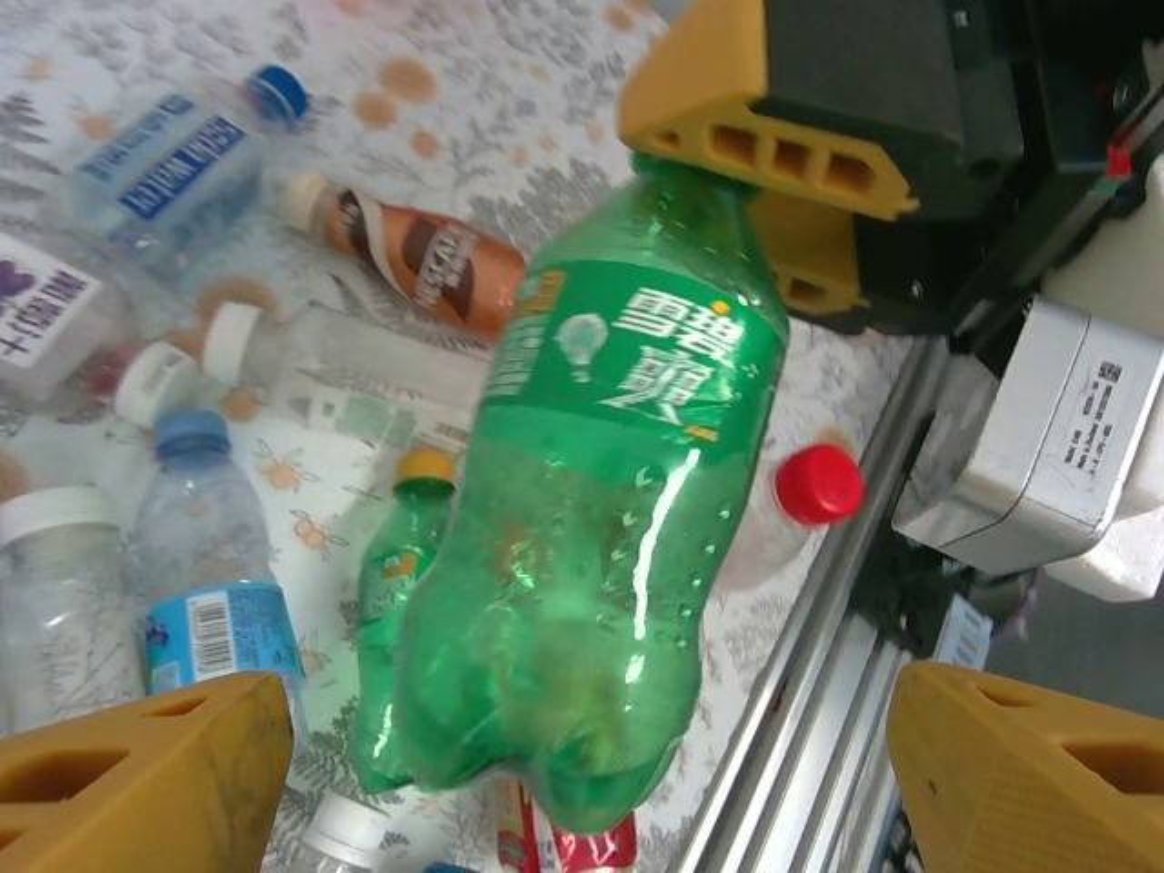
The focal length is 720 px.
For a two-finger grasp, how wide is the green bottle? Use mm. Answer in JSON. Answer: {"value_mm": 54}
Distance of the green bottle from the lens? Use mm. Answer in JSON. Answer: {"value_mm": 125}
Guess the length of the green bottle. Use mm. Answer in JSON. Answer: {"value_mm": 127}
